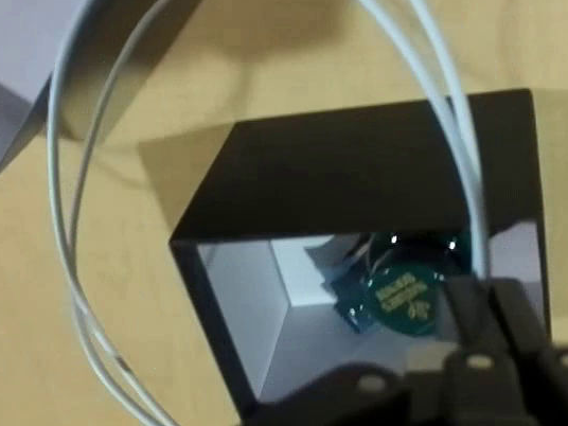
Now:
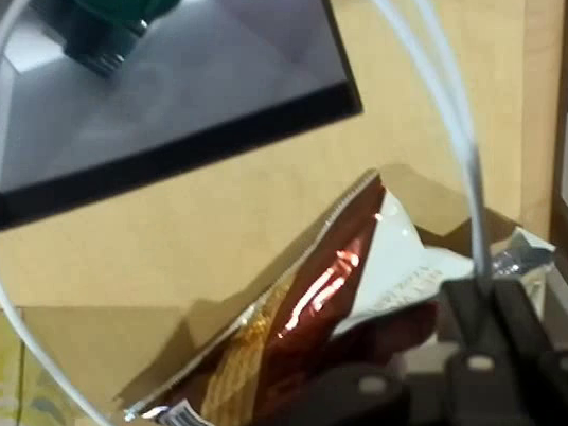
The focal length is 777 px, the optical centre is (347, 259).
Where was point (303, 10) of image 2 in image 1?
hidden
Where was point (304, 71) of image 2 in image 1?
hidden
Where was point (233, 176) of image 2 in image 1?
hidden
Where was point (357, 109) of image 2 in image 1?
out of view
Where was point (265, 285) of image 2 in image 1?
out of view
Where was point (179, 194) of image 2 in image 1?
hidden
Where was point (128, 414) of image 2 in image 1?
out of view
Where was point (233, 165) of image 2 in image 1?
hidden
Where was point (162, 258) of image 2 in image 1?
out of view
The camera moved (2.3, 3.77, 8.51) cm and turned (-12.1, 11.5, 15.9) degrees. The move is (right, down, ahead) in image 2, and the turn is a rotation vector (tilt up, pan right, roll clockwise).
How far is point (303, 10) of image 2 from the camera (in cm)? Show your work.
Same point in image 1: hidden, so can't triangulate
Depth ≈ 33.1 cm
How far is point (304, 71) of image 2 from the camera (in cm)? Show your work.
Same point in image 1: hidden, so can't triangulate
Depth ≈ 30.5 cm
